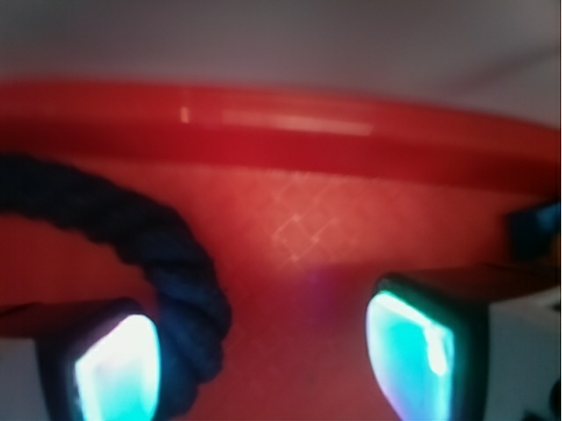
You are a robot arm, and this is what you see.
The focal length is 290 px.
Measured point to point, the surface at column 391, row 256 and the surface at column 512, row 210 are 1.9 inches apart.
The surface at column 419, row 226 has a depth from the camera of 3.6 inches.
As far as I can tell, the surface at column 391, row 256 is 3.6 inches from the camera.
The real-world distance between the surface at column 458, row 153 and the surface at column 287, row 253 is approximately 2.3 inches.
